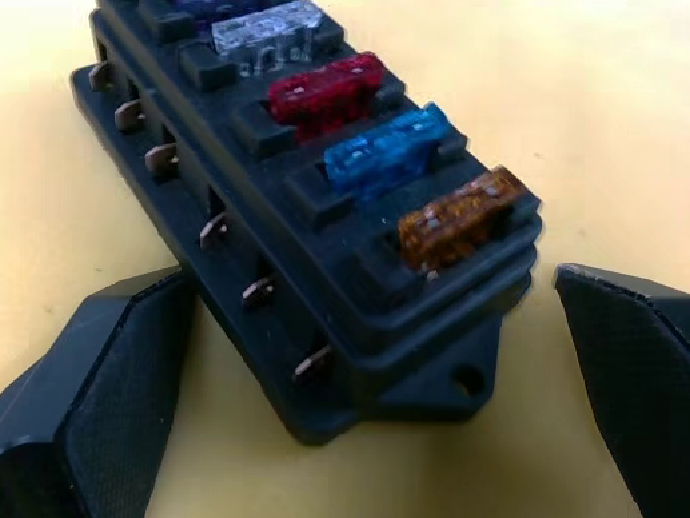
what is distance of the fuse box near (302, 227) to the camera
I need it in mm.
75 mm, roughly.

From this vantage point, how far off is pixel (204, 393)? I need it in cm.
Pixel (204, 393) sits about 8.9 cm away.

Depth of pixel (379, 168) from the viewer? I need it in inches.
That's 3.0 in.

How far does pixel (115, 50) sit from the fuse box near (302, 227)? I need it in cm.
roughly 5.9 cm

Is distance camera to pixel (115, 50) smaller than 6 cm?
nope

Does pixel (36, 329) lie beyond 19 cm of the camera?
nope

